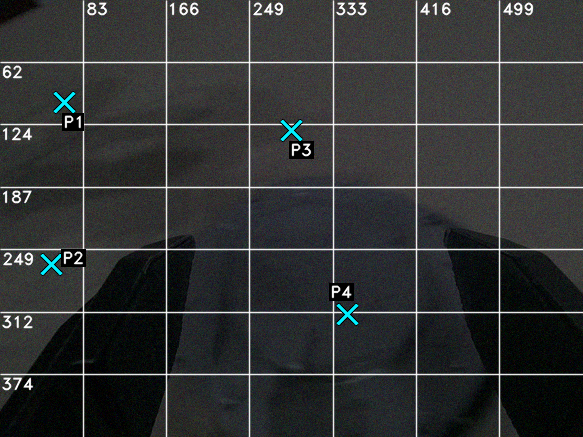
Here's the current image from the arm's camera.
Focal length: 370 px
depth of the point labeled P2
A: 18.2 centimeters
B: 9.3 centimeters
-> A
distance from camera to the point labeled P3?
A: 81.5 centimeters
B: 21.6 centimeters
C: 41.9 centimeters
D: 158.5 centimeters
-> B
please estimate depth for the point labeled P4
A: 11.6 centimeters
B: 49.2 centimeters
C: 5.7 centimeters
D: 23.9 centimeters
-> A
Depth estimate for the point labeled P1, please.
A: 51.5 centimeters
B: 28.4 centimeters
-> B
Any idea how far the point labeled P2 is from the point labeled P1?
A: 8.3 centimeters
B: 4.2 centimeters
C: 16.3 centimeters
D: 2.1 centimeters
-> C
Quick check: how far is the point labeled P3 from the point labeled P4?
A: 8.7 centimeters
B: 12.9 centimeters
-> B
